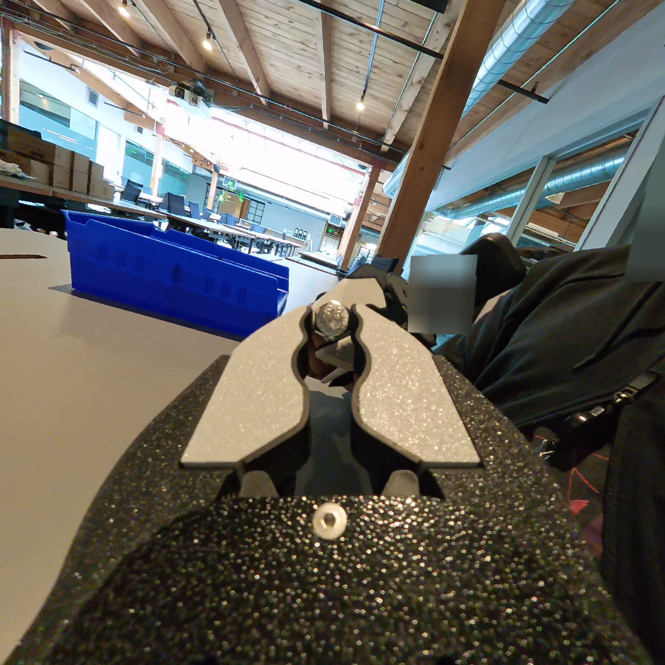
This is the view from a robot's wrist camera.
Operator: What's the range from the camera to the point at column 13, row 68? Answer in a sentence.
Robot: The point at column 13, row 68 appears at a camera distance of 4.81 m.
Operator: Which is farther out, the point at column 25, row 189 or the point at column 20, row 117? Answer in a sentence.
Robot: Between the point at column 25, row 189 and the point at column 20, row 117, the more distant from the lens is the point at column 20, row 117.
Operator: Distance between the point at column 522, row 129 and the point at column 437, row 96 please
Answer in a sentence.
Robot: The straight-line distance between the point at column 522, row 129 and the point at column 437, row 96 is 2.41 m.
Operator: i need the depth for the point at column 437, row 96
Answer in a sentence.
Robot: From the lens, the point at column 437, row 96 is about 1.49 m away.
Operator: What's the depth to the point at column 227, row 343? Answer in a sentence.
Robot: The estimated depth of the point at column 227, row 343 from the camera is 0.39 m.
